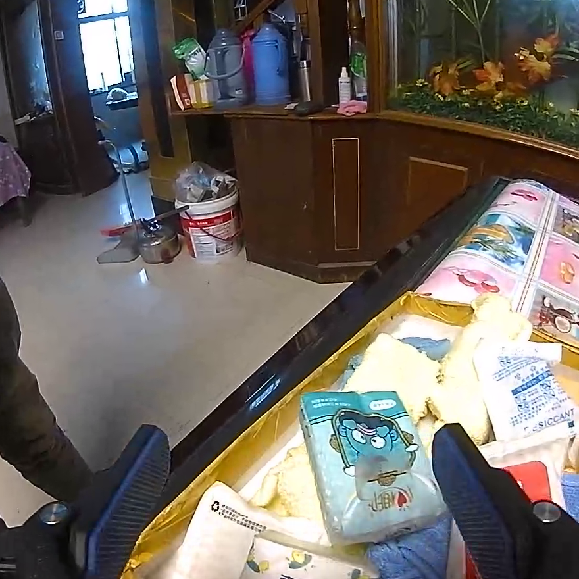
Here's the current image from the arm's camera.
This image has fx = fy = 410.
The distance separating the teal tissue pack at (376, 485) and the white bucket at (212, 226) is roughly 182.2 centimetres.
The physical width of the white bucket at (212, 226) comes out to 28.2 centimetres.
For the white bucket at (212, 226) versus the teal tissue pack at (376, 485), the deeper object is the white bucket.
